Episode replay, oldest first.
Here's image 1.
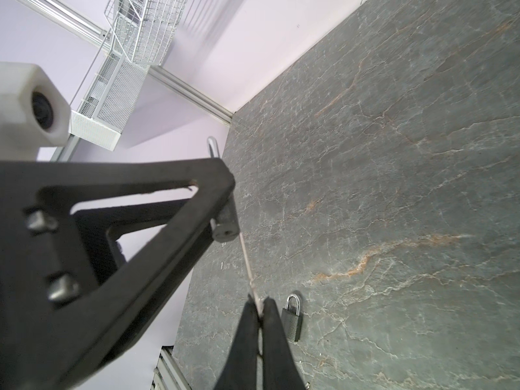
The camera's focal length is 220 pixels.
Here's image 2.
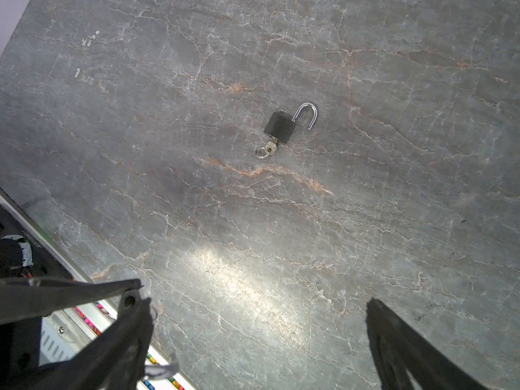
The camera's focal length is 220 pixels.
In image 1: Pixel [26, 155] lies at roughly four inches from the camera.
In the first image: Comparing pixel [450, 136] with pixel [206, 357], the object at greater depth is pixel [206, 357].
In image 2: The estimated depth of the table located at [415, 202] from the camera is ten inches.
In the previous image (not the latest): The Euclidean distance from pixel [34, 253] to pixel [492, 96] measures thirteen inches.
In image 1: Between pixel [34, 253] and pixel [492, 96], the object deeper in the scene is pixel [492, 96].
